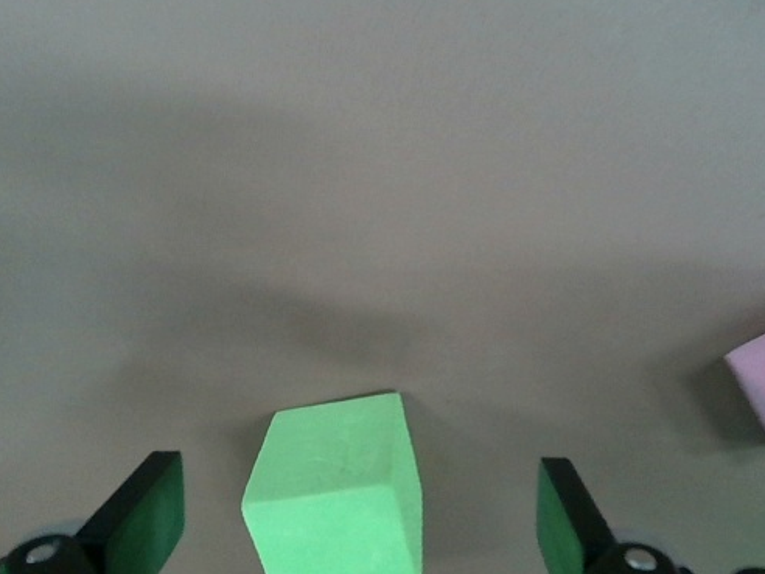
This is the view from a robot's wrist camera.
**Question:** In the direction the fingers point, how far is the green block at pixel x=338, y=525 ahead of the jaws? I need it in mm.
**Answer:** 49 mm

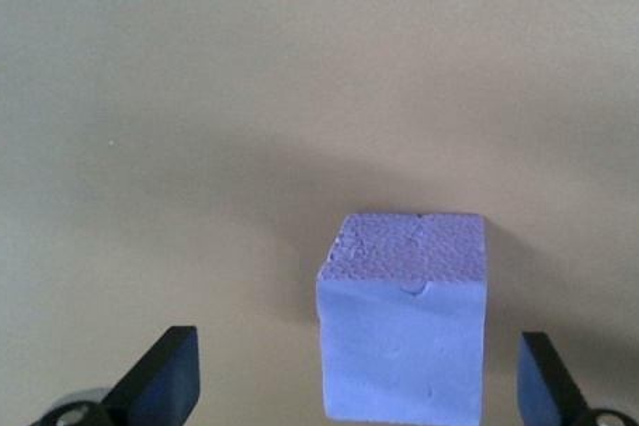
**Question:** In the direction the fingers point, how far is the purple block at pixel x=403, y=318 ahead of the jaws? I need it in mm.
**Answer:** 21 mm

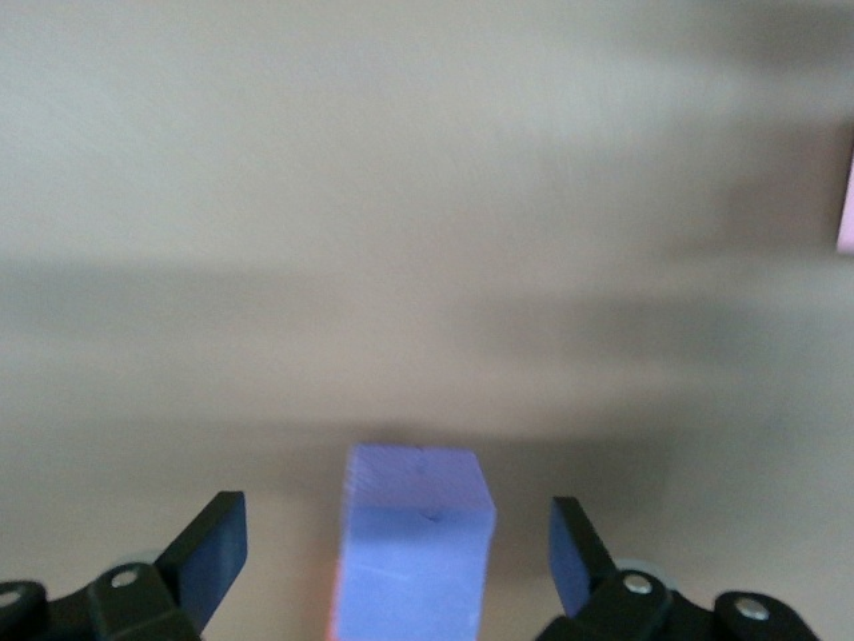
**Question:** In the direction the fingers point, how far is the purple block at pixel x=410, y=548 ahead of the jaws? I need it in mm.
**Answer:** 25 mm

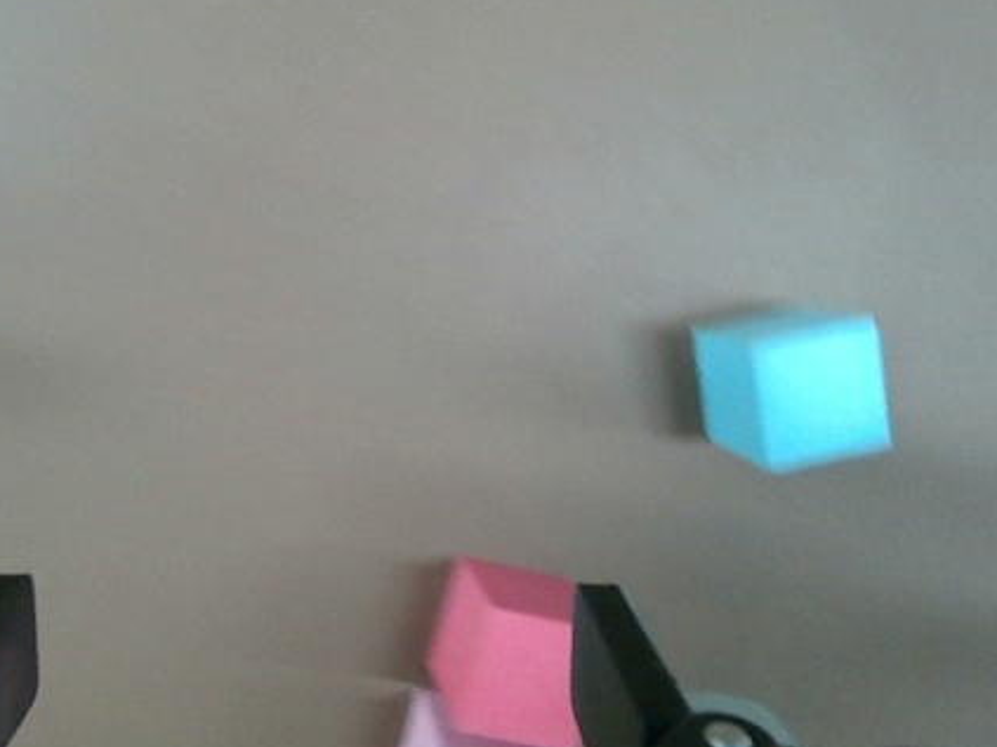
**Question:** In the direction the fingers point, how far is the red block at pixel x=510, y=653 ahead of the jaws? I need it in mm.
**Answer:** 219 mm

